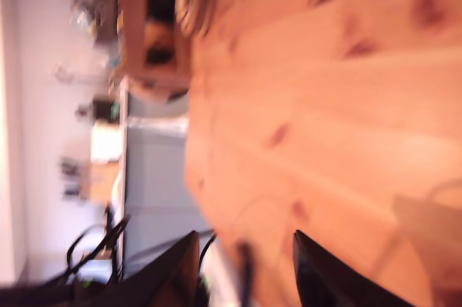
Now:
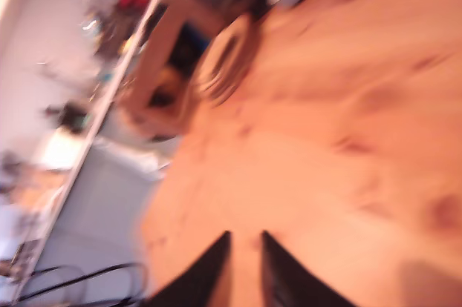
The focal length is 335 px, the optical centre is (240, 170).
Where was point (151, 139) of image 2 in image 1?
[169, 99]
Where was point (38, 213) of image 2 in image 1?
[109, 201]
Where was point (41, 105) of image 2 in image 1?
[73, 109]
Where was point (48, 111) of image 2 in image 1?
[80, 112]
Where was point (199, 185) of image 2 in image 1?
[213, 119]
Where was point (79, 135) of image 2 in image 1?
[117, 123]
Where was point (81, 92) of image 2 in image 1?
[102, 84]
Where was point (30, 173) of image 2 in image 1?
[88, 170]
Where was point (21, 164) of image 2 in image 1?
[77, 165]
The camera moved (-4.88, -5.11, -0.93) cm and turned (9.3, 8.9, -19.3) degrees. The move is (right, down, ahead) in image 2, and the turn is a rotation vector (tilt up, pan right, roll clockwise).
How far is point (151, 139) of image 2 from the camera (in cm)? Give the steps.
Match in image 1: (169, 99)
Lens distortion: small
With the camera's turn undone = (169, 99) rotated by (-9.3, -8.9, 19.3) degrees = (135, 123)
Disparity in x = 135 − 151 = -16 px
Pixels from centre = 135 − 240 = -105 px
Depth = (focal length × move right − pixels from centre × move ahead) ÷ disparity = (335 × (-4.88) − (-105) × (-0.93)) ÷ (-16) = (-1634.8 − 97.65) ÷ (-16) = -1732.45 ÷ (-16) = 108.3 cm
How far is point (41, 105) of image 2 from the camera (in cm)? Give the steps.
Match in image 1: (73, 109)
Lens distortion: small
With the camera's turn undone = (73, 109) rotated by (-9.3, -8.9, 19.3) degrees = (33, 97)
Disparity in x = 33 − 41 = -8 px, too small to triangulate
Depth ≈ 204.4 cm
